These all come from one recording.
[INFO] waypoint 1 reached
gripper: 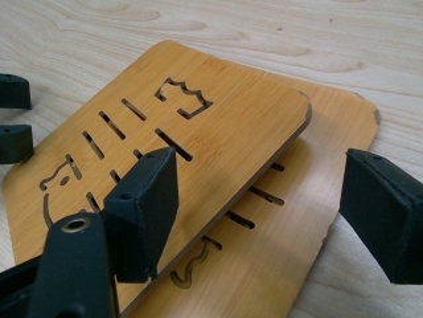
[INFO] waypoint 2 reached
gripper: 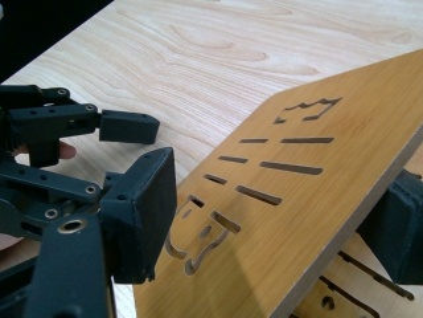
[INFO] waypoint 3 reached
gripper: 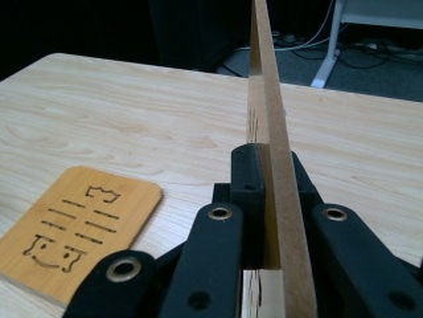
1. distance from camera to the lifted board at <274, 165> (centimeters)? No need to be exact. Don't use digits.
seven centimetres
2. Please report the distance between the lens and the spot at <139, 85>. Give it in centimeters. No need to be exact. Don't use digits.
fifty-three centimetres
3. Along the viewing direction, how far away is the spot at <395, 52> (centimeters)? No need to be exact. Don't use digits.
one hundred sixty-eight centimetres
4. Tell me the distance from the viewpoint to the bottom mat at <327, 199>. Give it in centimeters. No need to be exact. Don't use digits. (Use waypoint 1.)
twelve centimetres
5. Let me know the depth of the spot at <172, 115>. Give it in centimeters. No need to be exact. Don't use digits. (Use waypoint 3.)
forty-five centimetres
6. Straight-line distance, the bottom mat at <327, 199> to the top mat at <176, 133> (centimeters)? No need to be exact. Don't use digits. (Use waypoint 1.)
eight centimetres
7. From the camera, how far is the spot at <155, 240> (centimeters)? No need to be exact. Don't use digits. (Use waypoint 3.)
thirty centimetres
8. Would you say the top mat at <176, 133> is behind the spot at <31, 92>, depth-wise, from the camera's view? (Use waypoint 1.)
nope
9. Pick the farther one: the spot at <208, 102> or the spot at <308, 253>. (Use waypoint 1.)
the spot at <208, 102>
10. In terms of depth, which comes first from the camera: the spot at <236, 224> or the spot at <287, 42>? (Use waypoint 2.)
the spot at <236, 224>
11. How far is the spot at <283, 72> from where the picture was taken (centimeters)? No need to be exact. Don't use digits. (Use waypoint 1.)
seventeen centimetres
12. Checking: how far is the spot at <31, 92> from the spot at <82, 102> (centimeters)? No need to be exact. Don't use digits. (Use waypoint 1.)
six centimetres
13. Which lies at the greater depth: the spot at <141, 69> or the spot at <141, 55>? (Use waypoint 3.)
the spot at <141, 55>
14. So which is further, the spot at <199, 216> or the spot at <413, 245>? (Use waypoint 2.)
the spot at <199, 216>
